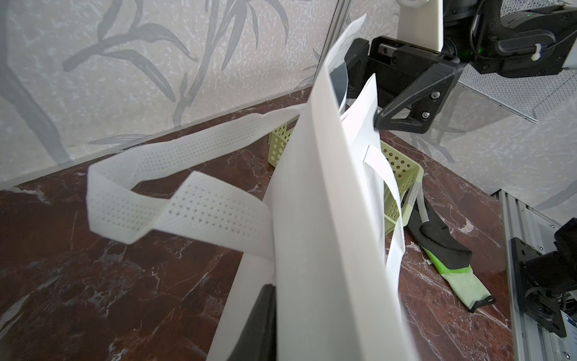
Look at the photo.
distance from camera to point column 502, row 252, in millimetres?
467 mm
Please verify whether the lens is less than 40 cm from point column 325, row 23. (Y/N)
N
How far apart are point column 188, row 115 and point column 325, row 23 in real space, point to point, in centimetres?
56.6 cm
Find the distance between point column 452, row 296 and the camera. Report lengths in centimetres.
35.9 cm
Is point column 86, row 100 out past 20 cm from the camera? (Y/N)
Y
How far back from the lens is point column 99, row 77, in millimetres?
331 mm
